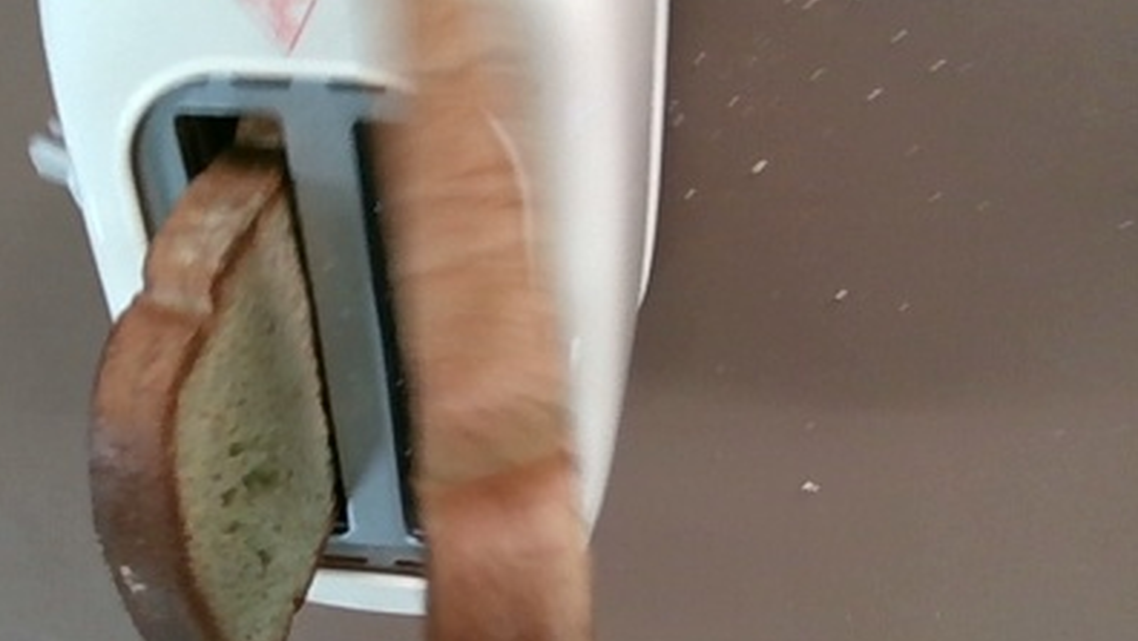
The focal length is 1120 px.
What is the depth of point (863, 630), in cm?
54.5
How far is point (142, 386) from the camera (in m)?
0.21
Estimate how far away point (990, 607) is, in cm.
52.6
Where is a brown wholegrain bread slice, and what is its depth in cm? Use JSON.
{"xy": [492, 510], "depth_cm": 12.5}
